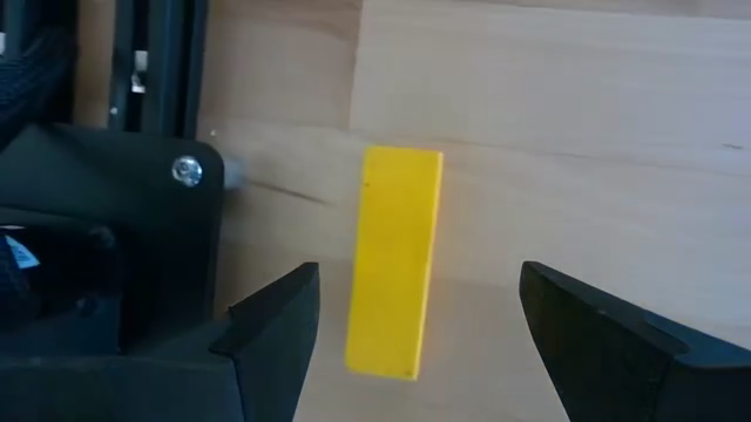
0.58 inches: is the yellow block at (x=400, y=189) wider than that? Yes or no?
Yes
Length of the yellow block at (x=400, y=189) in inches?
3.2 inches
